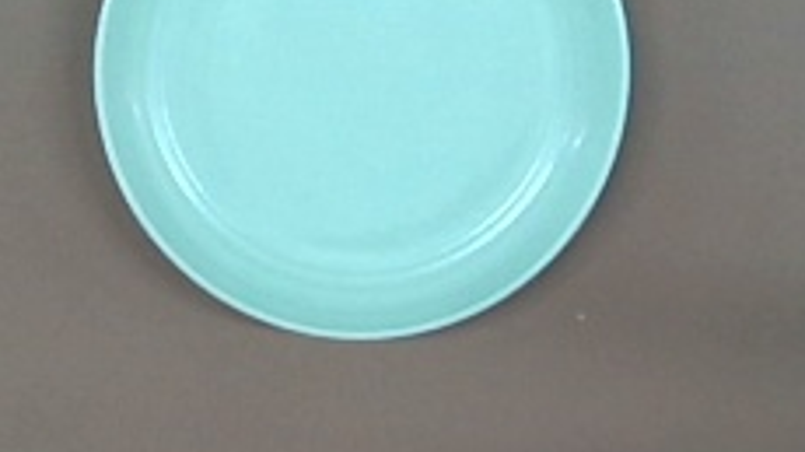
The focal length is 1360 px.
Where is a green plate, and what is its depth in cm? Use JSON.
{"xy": [365, 57], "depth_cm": 52.1}
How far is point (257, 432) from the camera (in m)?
0.562
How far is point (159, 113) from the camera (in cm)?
52.0
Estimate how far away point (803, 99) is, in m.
0.530
